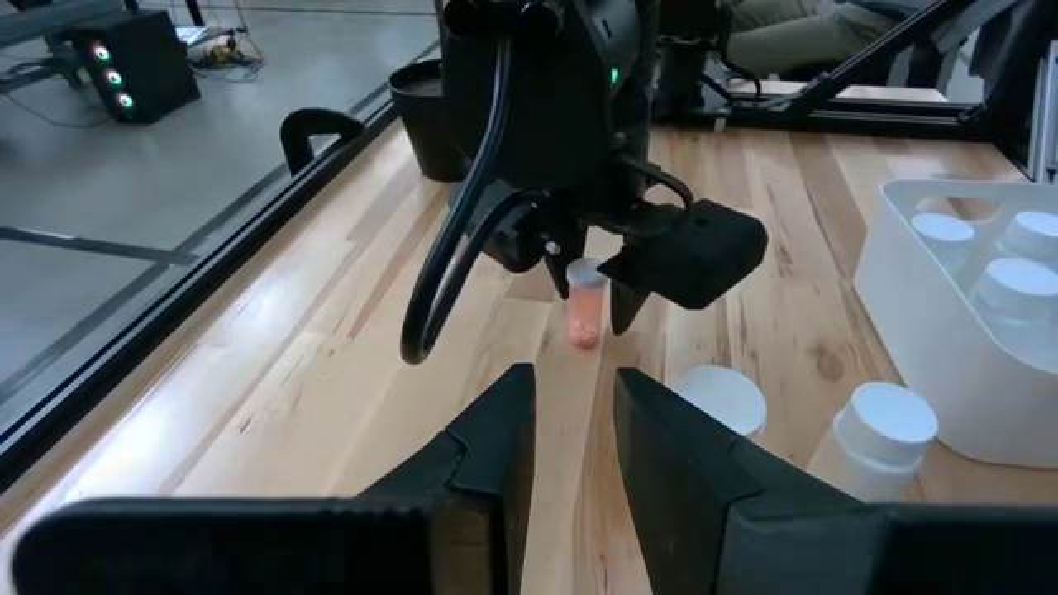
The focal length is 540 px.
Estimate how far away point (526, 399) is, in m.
0.090
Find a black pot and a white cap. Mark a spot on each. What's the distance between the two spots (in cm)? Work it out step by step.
Black pot: pixel (417, 80), depth ≈ 56.9 cm
White cap: pixel (718, 389), depth ≈ 26.4 cm
Gap across the image ≈ 35.3 cm
Depth gap = 56.9 - 26.4 = 30.5 cm
Straight-line distance = √(gap across the image² + depth gap²) = √(35.3² + 30.5²) = 46.7 cm
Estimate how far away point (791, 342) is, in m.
0.378
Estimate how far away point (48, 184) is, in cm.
240.6
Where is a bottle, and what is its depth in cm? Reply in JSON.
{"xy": [880, 437], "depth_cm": 23.8}
